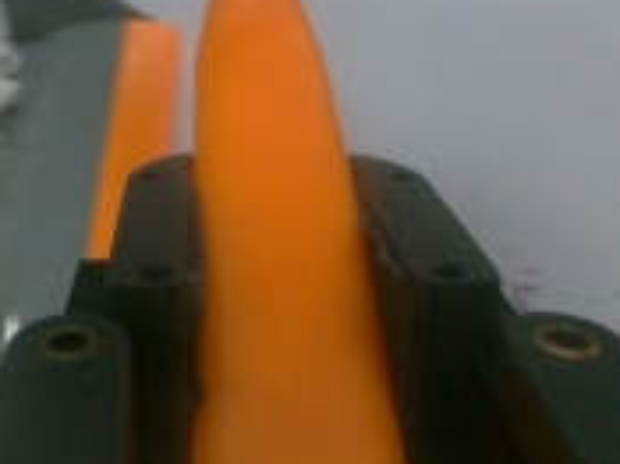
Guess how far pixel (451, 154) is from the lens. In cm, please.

20.5 centimeters

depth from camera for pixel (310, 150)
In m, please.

0.114 meters

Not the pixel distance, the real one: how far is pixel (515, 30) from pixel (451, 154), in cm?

5.8 centimeters

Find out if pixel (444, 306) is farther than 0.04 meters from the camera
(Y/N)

Y

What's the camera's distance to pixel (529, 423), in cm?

6.9 centimeters

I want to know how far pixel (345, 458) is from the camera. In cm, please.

7.7 centimeters

